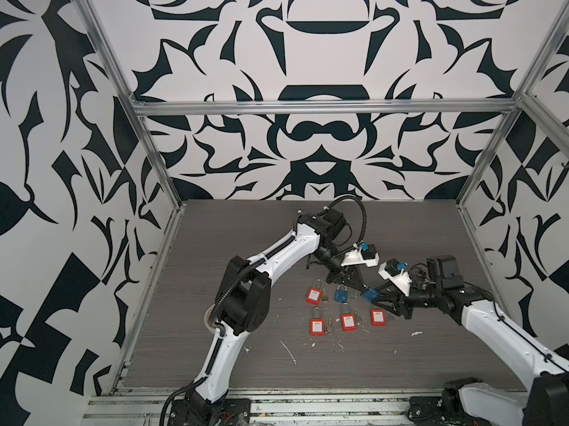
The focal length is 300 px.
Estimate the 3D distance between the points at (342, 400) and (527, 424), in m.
0.437
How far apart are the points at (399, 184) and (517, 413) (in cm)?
89.4
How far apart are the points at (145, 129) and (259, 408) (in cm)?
93.5
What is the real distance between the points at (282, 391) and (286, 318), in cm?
20.1
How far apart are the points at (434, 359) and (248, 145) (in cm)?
91.6
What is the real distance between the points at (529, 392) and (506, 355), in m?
0.073
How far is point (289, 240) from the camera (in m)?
0.640
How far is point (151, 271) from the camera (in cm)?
109.4
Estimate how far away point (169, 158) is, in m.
1.123
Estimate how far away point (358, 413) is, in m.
0.765
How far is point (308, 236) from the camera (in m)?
0.664
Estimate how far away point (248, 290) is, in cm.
55.4
